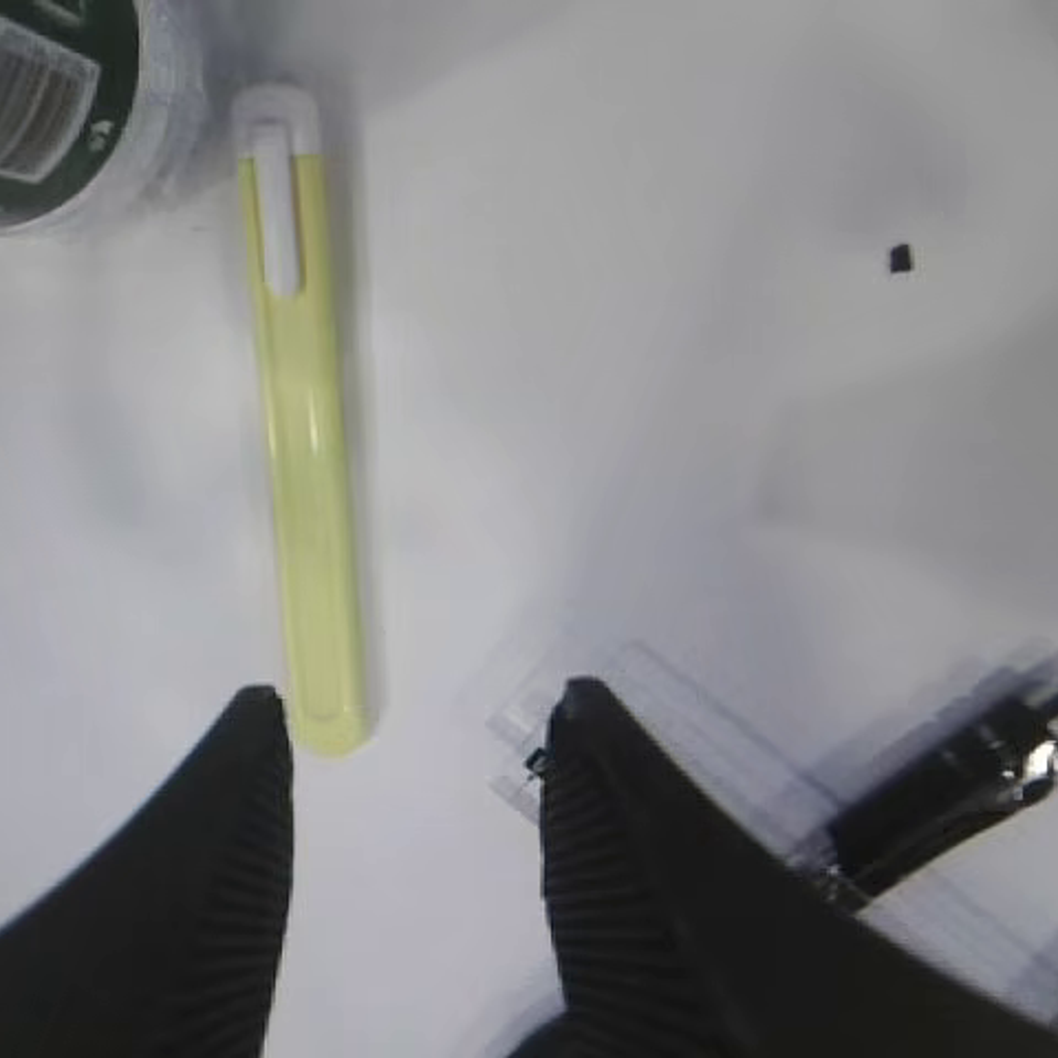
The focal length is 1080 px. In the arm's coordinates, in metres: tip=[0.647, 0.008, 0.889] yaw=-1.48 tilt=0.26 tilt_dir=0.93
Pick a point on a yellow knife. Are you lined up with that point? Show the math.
Yellow knife: pixel (274, 115)
Spot straight below the gripper: (492, 501)
Offset right in the picture: about -0.042 m
Offset up in the picture: about 0.071 m
Picture right, in the arm's axes = (cos(yaw), sin(yaw)) = (cos(-1.48), sin(-1.48)) = (0.091, -0.996)
Picture up, in the arm's axes = (-sin(yaw), cos(yaw)) = (0.996, 0.091)
Move = offset right * picture right + offset up * picture up = -0.042 * (0.091, -0.996) + 0.071 * (0.996, 0.091) = (0.067, 0.048) m
New position = tip + move = (0.647, 0.008) + (0.067, 0.048) = (0.714, 0.056) m
Length of the move = sqrt(0.067^2 + 0.048^2) = 0.082 m
Lined up (within 0.02 m)? 0.082 >= 0.02, so no
